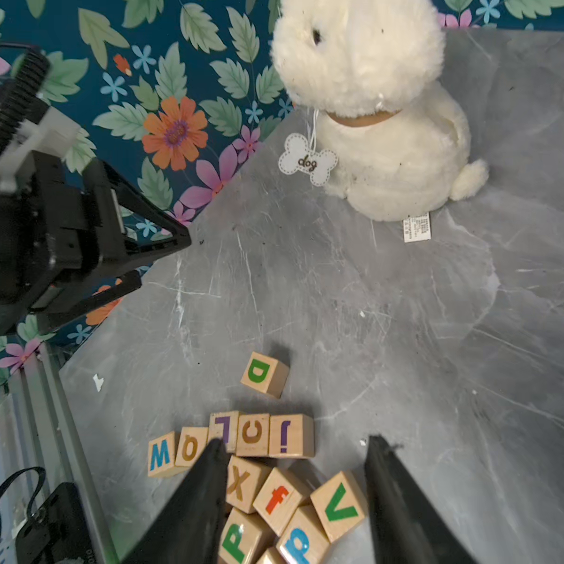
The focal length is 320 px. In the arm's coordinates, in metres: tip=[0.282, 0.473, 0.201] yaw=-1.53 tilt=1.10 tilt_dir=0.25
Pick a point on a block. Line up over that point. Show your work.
Block: pixel (339, 500)
Where the gripper would land: (382, 485)
Error right in the image ~ -0.025 m
Error up in the image ~ -0.009 m
Image right, in the arm's axes = (cos(yaw), sin(yaw)) = (cos(-1.53), sin(-1.53)) = (0.041, -0.999)
Image up, in the arm's axes = (-sin(yaw), cos(yaw)) = (0.999, 0.041)
Move = error right * image right + error up * image up = -0.025 * (0.041, -0.999) + (-0.009) * (0.999, 0.041) = (-0.010, 0.025) m
Target = tip + move = (0.282, 0.473) + (-0.010, 0.025) = (0.272, 0.498) m
Length of the move = sqrt((-0.010)**2 + 0.025**2) = 0.027 m
Lined up already (within 0.02 m)? 0.027 >= 0.02, so no
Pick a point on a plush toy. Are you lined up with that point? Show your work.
Plush toy: pixel (358, 53)
Where the gripper would land: (382, 485)
Error right in the image ~ 0.045 m (as if seen from straight overhead; perspective puts the point's pixel left of the landing spot)
Error up in the image ~ 0.180 m
Image right, in the arm's axes = (cos(yaw), sin(yaw)) = (cos(-1.53), sin(-1.53)) = (0.041, -0.999)
Image up, in the arm's axes = (-sin(yaw), cos(yaw)) = (0.999, 0.041)
Move = error right * image right + error up * image up = 0.045 * (0.041, -0.999) + 0.180 * (0.999, 0.041) = (0.182, -0.038) m
Target = tip + move = (0.282, 0.473) + (0.182, -0.038) = (0.464, 0.435) m
Length of the move = sqrt(0.182**2 + (-0.038)**2) = 0.186 m
Lined up (within 0.02 m)? 0.186 >= 0.02, so no
